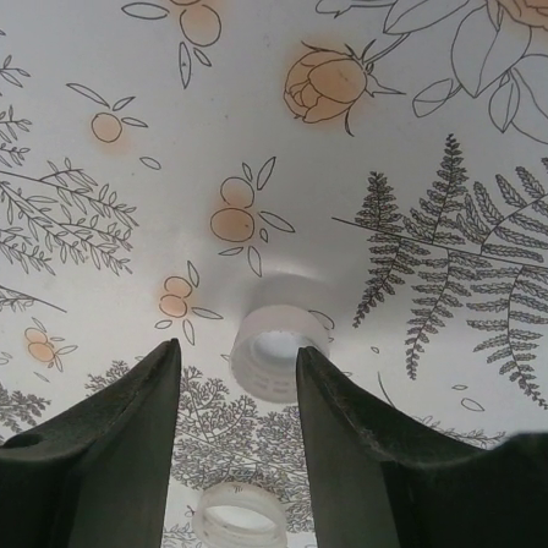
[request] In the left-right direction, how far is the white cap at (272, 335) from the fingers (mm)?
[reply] 11 millimeters right.
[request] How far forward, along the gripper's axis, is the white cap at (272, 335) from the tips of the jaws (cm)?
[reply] 0.7 centimeters.
